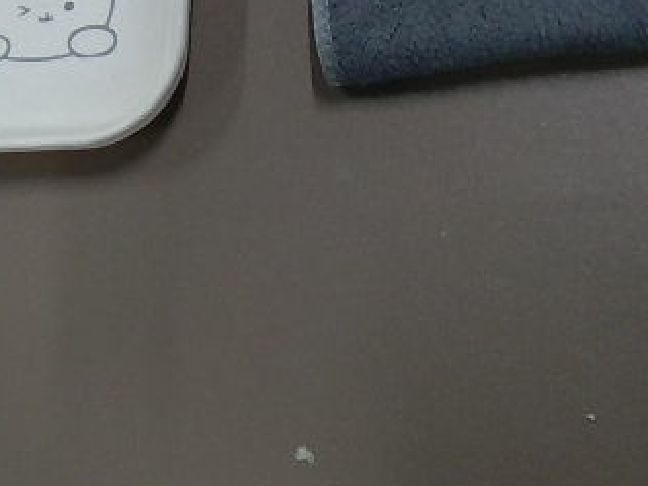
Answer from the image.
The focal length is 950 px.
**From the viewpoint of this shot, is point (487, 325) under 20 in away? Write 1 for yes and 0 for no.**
1

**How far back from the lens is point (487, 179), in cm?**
Approximately 29.5 cm.

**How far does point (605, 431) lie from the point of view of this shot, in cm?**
Roughly 27.2 cm from the viewpoint.

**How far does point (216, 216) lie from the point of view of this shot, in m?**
Around 0.311 m.

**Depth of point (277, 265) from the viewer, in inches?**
Roughly 11.9 in.

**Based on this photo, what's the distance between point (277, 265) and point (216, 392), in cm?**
It comes to 4.5 cm.

